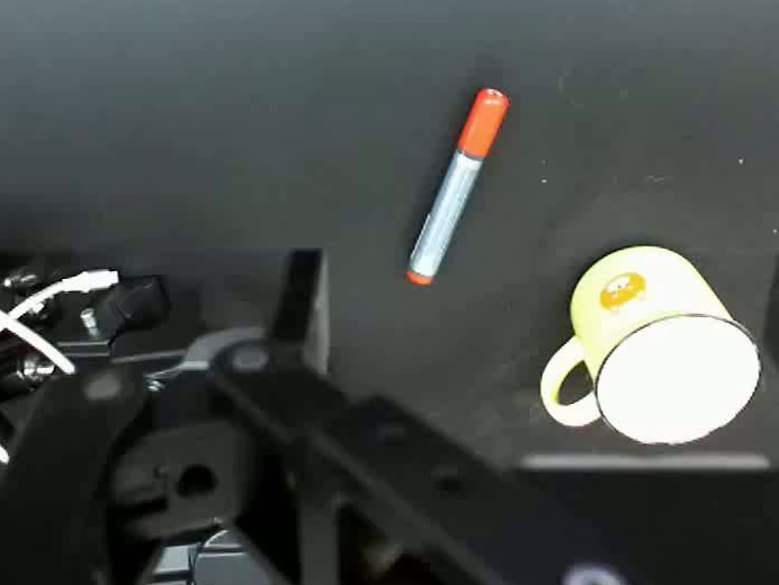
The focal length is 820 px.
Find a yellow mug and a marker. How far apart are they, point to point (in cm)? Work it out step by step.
Yellow mug: at (667, 351), depth ≈ 45.9 cm
Marker: at (491, 104), depth ≈ 46.1 cm
Difference in the image plane ≈ 16.9 cm
Depth difference = 46.1 - 45.9 = 0.2 cm
Distance = √(difference in the image plane² + depth difference²) = √(16.9² + 0.2²) = 16.9 cm
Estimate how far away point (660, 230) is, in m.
0.526
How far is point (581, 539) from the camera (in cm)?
7.4
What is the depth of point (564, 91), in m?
0.479
